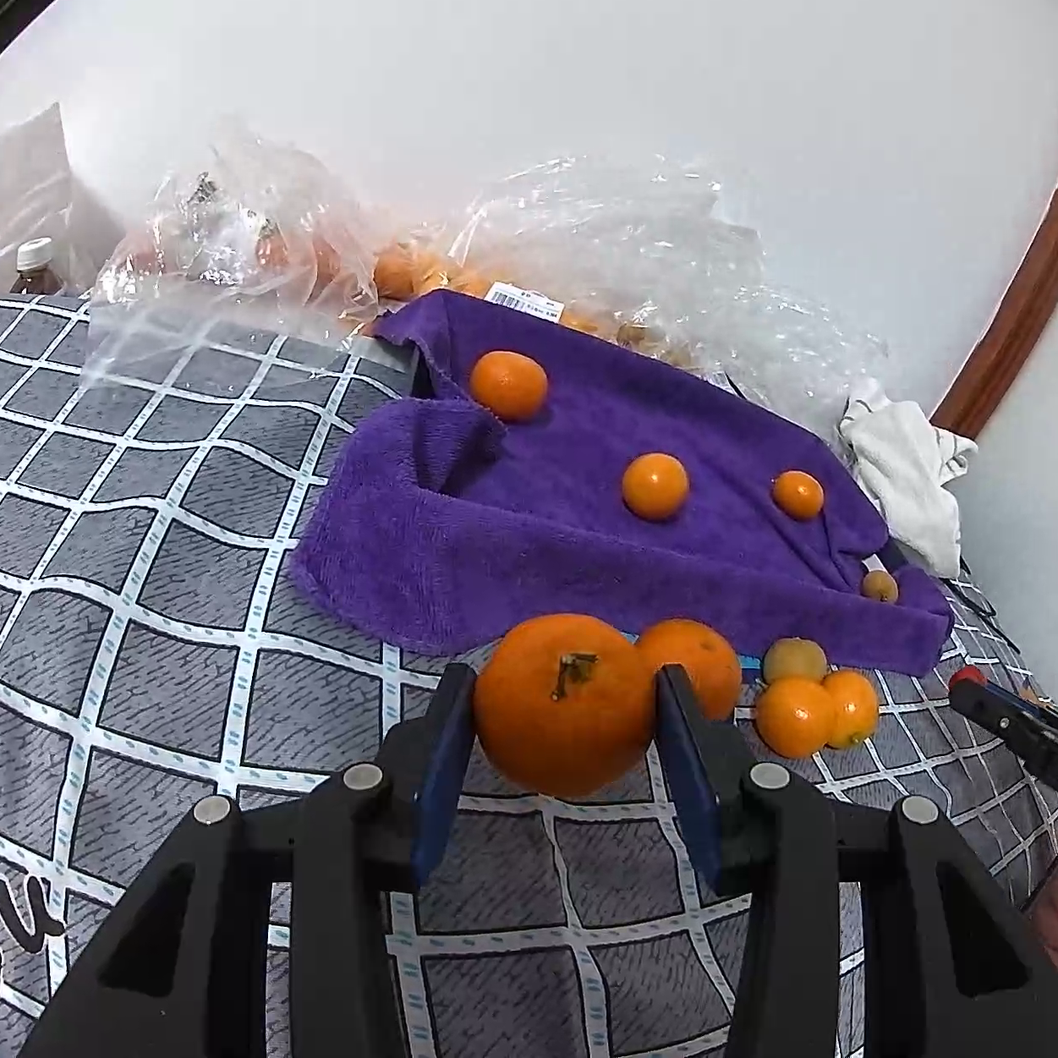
(1) Suppose a robot must pull the white cloth at (903, 460), not push it, so it lines up with the image centre. Which side of the white cloth at (903, 460) should the gripper hold, right or left?
Solution: left
(2) Would shoving the grey checked cover at (199, 682) leftward bring it closer to the middle of the picture?
Solution: no
